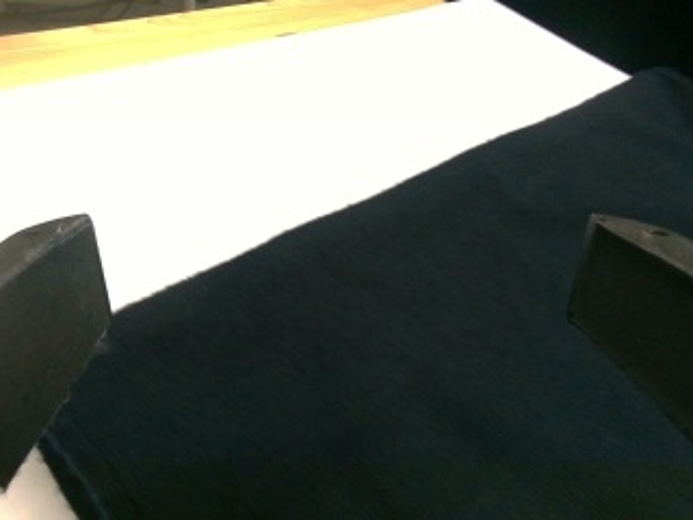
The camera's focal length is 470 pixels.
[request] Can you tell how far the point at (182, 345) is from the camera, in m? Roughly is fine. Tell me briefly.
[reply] The point at (182, 345) has a depth from the camera of 0.16 meters.
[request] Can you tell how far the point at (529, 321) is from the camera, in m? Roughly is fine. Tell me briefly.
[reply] The point at (529, 321) has a depth from the camera of 0.22 meters.
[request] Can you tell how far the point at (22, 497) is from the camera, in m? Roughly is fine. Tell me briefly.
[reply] The point at (22, 497) has a depth from the camera of 0.13 meters.
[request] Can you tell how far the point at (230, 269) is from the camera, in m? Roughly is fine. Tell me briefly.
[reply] The point at (230, 269) has a depth from the camera of 0.18 meters.
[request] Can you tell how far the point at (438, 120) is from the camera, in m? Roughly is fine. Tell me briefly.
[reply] The point at (438, 120) has a depth from the camera of 0.34 meters.
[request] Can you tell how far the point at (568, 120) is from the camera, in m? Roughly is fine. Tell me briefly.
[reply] The point at (568, 120) has a depth from the camera of 0.34 meters.
